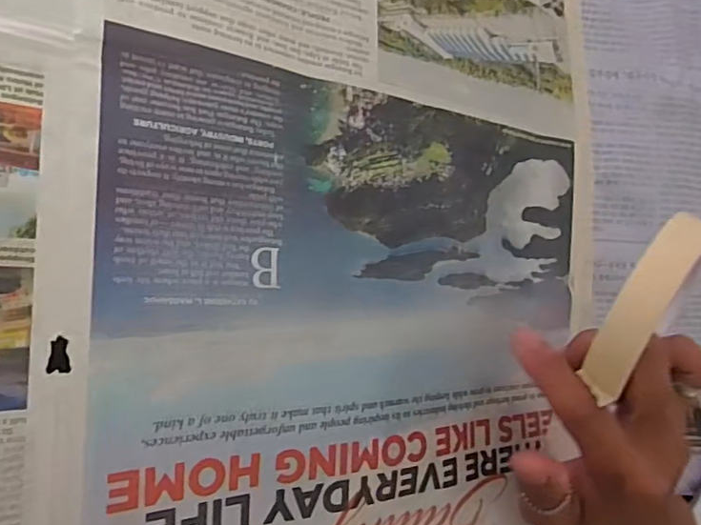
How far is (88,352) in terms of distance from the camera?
0.700 ft

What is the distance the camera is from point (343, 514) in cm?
27.2

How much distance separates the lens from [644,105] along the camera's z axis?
0.411 m

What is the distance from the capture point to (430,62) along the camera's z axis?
32.1 centimetres

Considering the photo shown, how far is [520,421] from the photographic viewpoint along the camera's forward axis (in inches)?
13.71

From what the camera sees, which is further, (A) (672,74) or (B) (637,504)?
(A) (672,74)

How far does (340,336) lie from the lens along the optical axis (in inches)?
10.70

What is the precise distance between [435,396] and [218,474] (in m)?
0.122

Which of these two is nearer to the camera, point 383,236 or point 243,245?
point 243,245

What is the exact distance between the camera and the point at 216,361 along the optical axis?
0.239 metres

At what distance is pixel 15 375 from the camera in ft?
0.656

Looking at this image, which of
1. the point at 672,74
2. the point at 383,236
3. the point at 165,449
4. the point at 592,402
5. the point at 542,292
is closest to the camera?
the point at 165,449

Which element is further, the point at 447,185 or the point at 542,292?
the point at 542,292

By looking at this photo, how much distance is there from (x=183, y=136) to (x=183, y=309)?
0.071 meters

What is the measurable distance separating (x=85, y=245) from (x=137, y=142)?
4.6 centimetres

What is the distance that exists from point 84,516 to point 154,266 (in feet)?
0.314

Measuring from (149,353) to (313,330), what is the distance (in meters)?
0.074

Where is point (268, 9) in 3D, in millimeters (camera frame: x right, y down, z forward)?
(-39, -120, 270)

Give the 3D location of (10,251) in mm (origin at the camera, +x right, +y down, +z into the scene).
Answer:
(-121, -4, 203)

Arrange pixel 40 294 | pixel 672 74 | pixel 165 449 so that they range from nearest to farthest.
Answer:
pixel 40 294 → pixel 165 449 → pixel 672 74

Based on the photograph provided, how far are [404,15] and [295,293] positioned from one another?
0.166 m

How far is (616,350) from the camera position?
0.252m

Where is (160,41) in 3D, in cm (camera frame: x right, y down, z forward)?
(-7.9, -9.2, 23.8)
